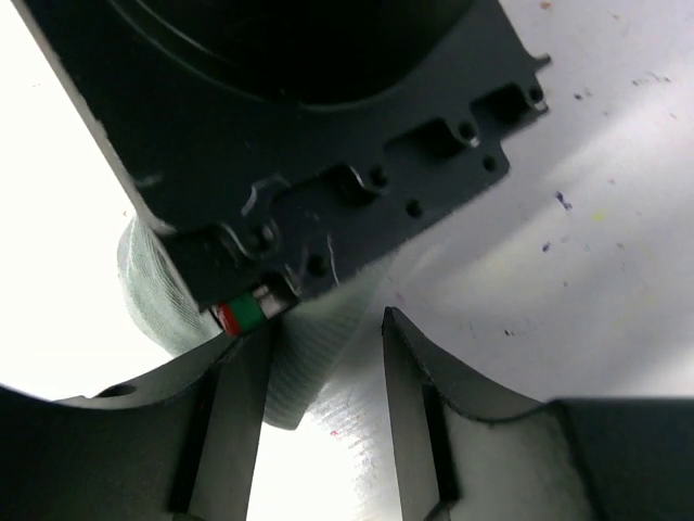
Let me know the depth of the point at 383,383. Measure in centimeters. approx. 15.5cm
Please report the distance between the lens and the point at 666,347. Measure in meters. approx. 0.132m
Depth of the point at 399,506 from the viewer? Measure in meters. approx. 0.155m
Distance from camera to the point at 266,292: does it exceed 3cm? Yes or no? yes
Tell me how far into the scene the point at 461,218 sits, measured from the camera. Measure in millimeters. approx. 146mm
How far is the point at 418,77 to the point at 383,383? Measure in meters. approx. 0.115m
